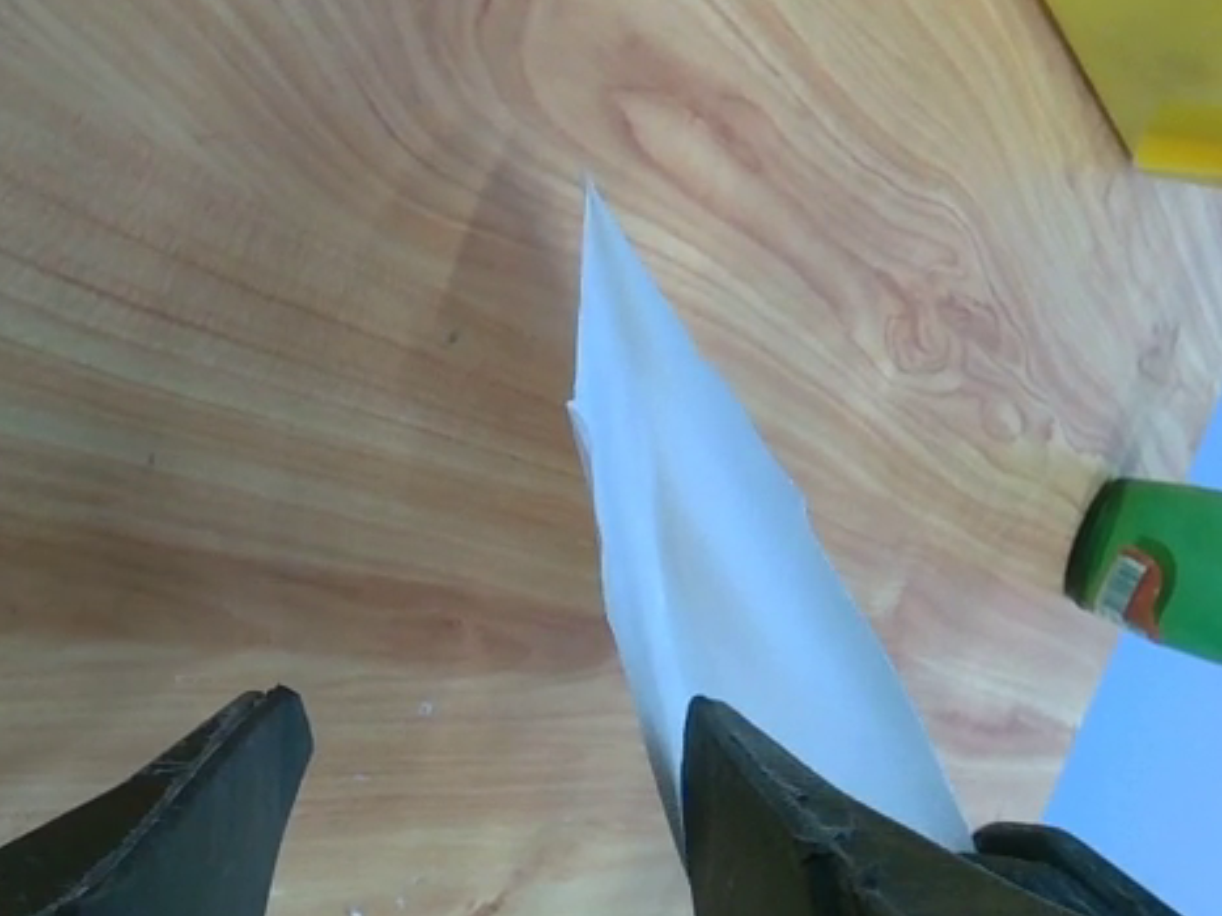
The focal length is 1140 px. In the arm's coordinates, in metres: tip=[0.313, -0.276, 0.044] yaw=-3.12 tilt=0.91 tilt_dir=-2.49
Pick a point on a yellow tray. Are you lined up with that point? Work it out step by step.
Yellow tray: pixel (1189, 19)
Where the gripper would land if lowered straight down: (310, 630)
Error right in the picture: about 0.218 m
Error up in the picture: about 0.094 m
Picture right, in the arm's axes = (cos(yaw), sin(yaw)) = (cos(-3.12), sin(-3.12)) = (-1.000, -0.022)
Picture up, in the arm's axes = (-sin(yaw), cos(yaw)) = (0.022, -1.000)
Move = error right * picture right + error up * picture up = 0.218 * (-1.000, -0.022) + 0.094 * (0.022, -1.000) = (-0.216, -0.099) m
Goal = tip + move = (0.313, -0.276) + (-0.216, -0.099) = (0.097, -0.375) m
Length of the move = sqrt((-0.216)^2 + (-0.099)^2) = 0.238 m
Lined up (within 0.02 m)? 0.238 >= 0.02, so no
